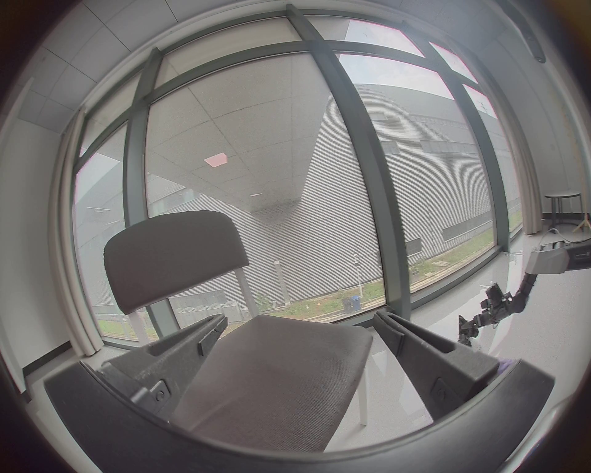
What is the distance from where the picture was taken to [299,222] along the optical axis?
0.925m

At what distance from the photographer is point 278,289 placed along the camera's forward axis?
950 millimetres

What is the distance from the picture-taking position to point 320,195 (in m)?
0.916

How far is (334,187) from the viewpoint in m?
0.912

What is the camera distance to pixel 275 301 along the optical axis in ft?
3.120

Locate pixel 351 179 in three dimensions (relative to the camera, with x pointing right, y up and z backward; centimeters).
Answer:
(33.8, 34.5, -90.5)

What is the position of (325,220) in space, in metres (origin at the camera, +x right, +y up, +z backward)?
(0.170, 0.097, -0.916)

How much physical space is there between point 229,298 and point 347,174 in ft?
3.540

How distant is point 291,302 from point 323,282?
23.9 centimetres

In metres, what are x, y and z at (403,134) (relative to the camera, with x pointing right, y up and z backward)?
(0.741, 0.708, -0.848)

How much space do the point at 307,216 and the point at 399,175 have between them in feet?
2.156

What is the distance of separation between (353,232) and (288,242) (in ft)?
1.294

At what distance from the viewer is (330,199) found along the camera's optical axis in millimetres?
916

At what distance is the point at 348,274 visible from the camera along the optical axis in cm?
95.7

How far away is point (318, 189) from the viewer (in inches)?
35.96

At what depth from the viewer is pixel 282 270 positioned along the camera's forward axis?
0.945 m

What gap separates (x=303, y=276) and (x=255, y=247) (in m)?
0.341

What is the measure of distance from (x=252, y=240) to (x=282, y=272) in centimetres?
26.0
